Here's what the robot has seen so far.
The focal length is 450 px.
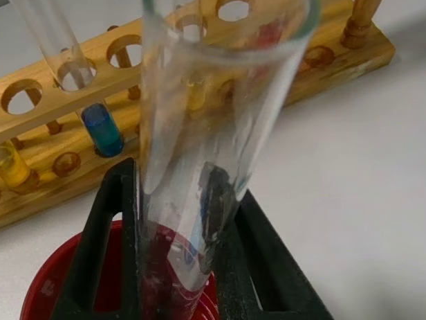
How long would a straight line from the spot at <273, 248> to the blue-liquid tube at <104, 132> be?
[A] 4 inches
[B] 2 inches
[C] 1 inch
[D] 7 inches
[D]
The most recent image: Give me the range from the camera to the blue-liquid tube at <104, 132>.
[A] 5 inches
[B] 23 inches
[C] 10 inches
[C]
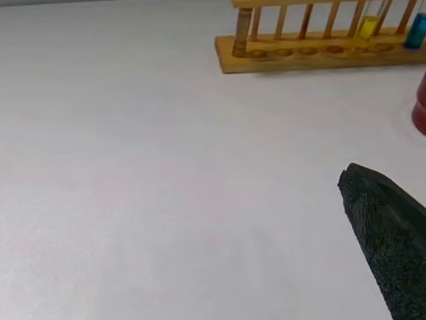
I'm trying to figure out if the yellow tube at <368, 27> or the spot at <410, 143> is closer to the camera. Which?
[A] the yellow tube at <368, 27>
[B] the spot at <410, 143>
[B]
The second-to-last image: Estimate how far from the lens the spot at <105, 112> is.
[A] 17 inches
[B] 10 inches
[B]
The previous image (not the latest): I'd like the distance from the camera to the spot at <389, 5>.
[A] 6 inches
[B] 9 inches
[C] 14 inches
[C]
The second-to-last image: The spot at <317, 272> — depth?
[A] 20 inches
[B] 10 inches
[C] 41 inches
[B]
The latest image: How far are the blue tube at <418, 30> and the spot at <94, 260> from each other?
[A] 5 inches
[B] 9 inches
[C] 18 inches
[C]
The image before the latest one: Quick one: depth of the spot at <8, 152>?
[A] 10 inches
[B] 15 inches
[A]
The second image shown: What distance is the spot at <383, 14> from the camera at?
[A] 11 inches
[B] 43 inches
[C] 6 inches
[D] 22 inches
[D]
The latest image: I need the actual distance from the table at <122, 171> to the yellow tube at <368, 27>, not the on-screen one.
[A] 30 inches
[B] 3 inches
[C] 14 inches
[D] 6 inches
[C]
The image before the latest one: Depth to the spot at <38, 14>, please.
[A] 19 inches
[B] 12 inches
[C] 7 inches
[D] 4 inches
[C]
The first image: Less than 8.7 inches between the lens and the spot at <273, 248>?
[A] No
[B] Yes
[B]
